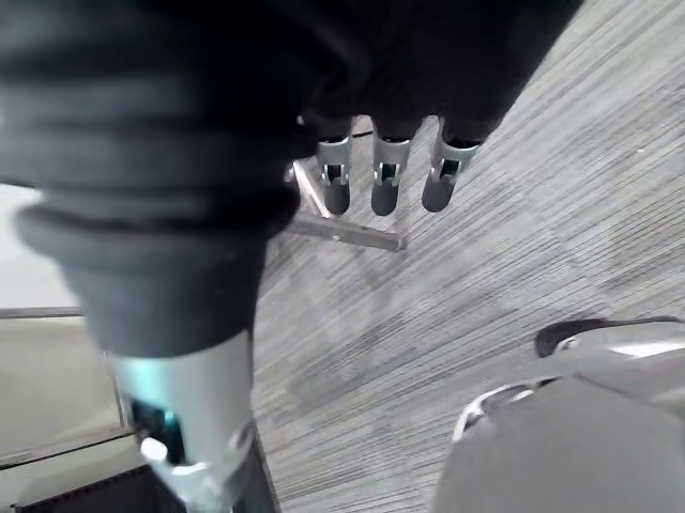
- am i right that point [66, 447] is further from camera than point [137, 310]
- yep
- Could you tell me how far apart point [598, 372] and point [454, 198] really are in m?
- Around 0.431 m.
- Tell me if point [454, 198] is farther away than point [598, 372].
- yep
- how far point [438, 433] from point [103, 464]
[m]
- 0.960 m or so.
